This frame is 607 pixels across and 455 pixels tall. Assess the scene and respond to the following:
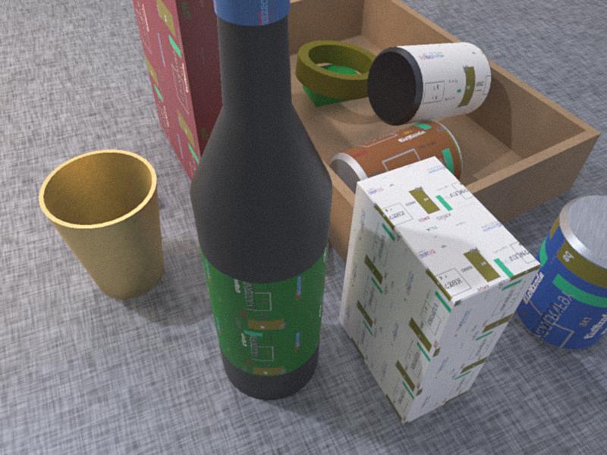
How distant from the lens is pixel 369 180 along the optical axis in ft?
1.063

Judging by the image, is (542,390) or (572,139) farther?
(572,139)

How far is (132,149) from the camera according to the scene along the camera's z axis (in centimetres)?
58.4

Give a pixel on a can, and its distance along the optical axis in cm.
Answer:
[428, 82], 48.2 cm

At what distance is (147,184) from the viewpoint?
1.394 ft

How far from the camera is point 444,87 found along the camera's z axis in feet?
1.626

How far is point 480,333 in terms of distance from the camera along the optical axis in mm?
317

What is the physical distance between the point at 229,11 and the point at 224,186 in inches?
3.19

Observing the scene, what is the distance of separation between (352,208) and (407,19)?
349 millimetres

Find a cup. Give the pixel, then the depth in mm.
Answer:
(104, 199), 446 mm

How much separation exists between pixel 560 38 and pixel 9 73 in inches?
30.01

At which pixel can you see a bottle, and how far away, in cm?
[262, 209], 25.0 cm

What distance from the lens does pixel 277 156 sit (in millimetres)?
241

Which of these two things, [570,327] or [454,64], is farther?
[454,64]

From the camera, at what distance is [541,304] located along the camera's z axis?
16.18 inches

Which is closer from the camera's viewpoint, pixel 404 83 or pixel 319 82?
pixel 404 83

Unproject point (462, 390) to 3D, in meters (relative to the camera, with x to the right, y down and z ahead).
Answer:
(0.118, 0.122, 0.392)

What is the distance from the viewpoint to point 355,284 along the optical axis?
38.2 cm

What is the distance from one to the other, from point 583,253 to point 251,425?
0.262 meters

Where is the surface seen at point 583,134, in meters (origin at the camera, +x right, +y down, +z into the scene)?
(0.265, -0.088, 0.497)
